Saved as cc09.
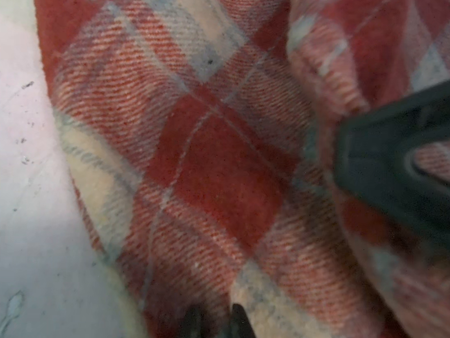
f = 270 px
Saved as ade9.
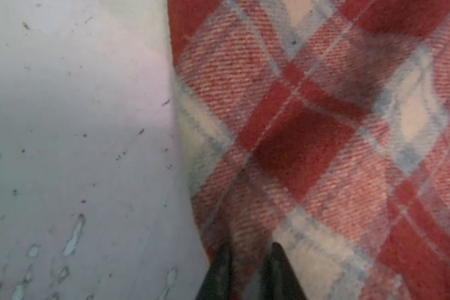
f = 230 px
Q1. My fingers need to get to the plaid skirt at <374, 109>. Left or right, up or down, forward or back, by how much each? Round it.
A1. right 2 in, up 2 in, forward 1 in

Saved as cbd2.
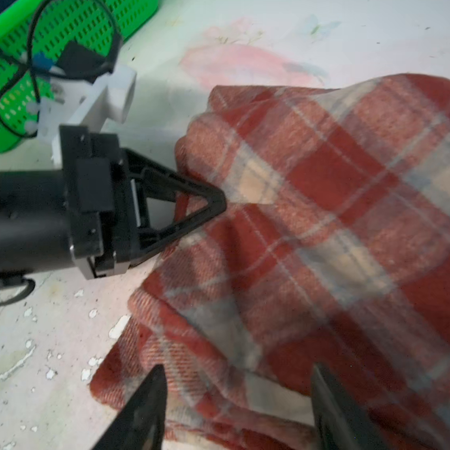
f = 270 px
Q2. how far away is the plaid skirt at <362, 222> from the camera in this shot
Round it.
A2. about 6 in

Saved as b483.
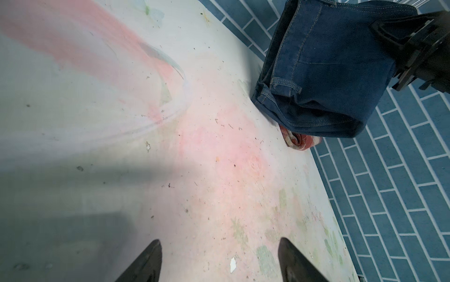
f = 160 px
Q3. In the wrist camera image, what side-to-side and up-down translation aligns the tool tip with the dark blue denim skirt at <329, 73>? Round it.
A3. right 8 in, up 3 in

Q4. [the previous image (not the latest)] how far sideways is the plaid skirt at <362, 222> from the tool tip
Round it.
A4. right 3 in

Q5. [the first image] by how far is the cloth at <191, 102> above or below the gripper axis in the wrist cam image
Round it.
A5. up 2 in

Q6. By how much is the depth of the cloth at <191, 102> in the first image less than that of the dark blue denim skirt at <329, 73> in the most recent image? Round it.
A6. 8 in

